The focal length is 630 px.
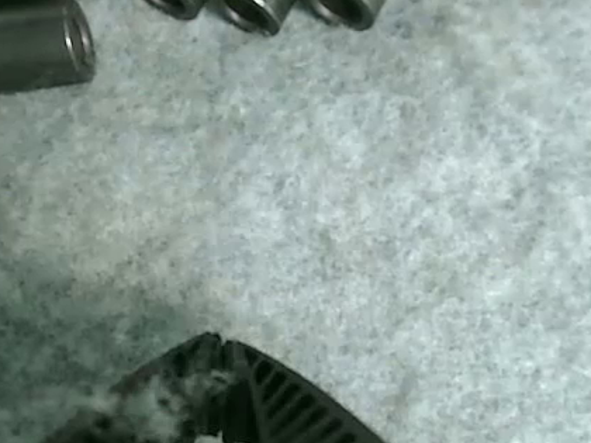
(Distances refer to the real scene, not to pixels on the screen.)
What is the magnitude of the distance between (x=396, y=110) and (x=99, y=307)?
0.244 feet

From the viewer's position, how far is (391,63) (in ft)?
0.455

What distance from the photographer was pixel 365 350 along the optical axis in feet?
0.419

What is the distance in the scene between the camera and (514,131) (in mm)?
136

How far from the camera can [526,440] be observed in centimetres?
12.5

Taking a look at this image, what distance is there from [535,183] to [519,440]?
52 mm

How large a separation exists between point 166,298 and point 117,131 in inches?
1.48

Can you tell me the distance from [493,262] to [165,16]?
8.8 cm

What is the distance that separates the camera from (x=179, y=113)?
13.6 centimetres

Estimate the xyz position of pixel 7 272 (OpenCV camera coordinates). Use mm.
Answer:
(-59, 10, 129)

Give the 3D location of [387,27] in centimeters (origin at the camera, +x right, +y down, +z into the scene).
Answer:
(2.0, -4.2, 14.1)

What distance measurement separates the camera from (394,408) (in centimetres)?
12.6

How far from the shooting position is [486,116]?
5.38 inches

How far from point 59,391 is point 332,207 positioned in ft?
0.219

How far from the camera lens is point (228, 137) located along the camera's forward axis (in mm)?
135

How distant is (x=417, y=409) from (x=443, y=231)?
0.036 metres

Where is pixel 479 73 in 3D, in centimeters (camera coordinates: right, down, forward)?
(3.9, -3.1, 13.8)

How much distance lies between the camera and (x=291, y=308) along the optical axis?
0.129m
